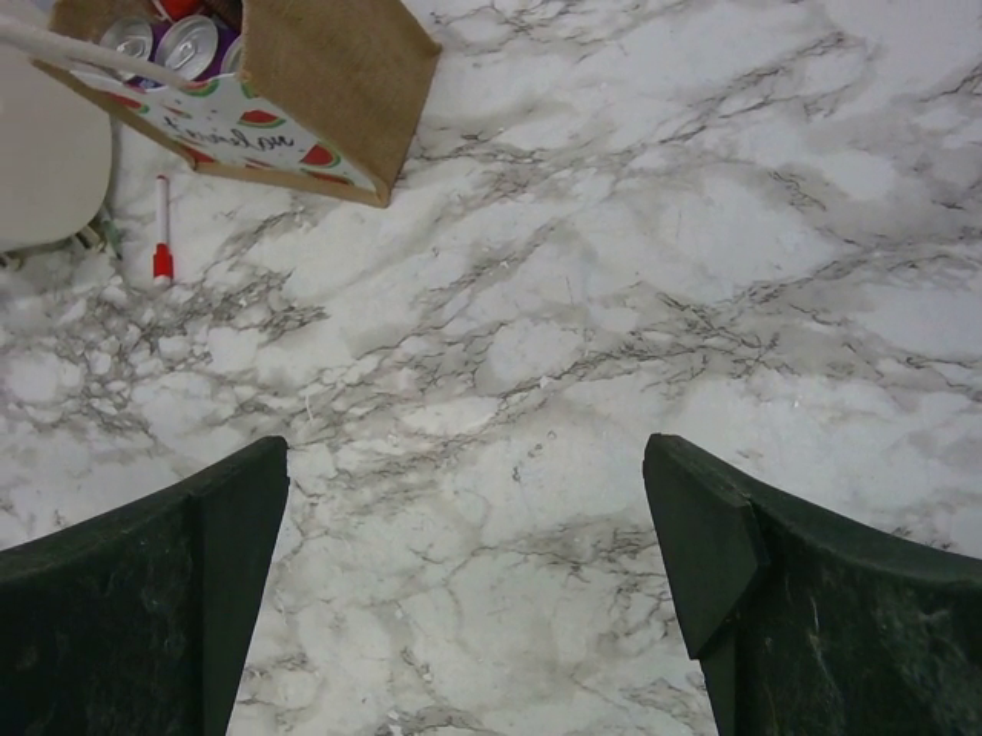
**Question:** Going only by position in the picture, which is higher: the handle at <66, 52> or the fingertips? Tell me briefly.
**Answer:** The handle at <66, 52> is higher in the picture.

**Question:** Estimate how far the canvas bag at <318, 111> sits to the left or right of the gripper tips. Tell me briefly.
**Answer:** Around 4.1 inches left.

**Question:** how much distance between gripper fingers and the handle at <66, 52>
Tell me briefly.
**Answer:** The gap is 12.8 inches.

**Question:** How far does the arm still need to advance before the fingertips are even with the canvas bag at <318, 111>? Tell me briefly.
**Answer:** 12.1 inches forward.

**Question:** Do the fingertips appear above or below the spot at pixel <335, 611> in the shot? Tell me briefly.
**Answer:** The fingertips appear above the spot at pixel <335, 611> in the shot.

